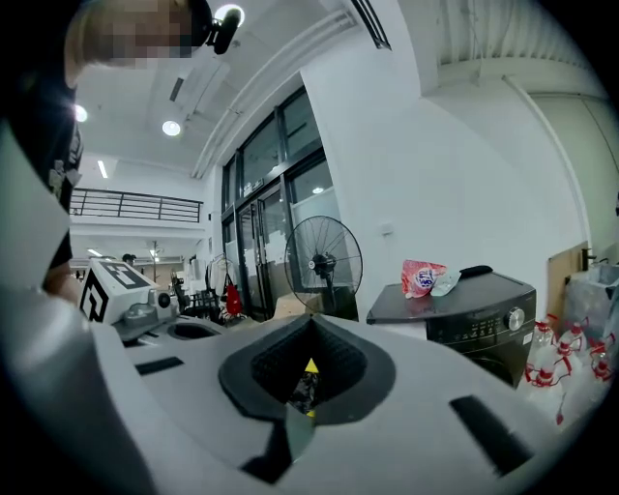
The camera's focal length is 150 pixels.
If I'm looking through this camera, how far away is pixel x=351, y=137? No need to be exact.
Maybe 132 cm.
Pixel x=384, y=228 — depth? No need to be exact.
116 cm, roughly.
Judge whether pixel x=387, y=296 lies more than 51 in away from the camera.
no
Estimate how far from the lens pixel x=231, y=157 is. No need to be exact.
370 cm.
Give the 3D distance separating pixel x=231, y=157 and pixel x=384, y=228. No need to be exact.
Straight line: 468 cm.
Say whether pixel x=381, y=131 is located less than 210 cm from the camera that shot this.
yes
